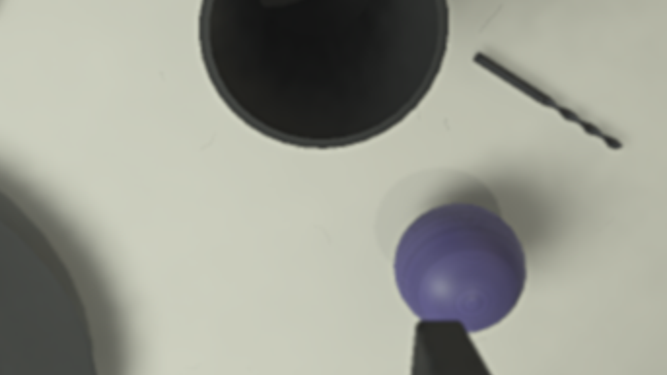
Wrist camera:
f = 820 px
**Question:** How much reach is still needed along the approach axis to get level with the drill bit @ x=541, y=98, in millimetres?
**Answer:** approximately 202 mm

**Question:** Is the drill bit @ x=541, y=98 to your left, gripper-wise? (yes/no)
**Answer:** no

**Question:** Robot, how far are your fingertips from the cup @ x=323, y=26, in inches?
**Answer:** approximately 8.2 in

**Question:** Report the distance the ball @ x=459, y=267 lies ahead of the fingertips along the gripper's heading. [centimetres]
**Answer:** approximately 16.1 cm

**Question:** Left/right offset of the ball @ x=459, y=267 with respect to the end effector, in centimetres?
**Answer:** right by 8.4 cm

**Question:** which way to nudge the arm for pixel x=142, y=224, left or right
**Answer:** left

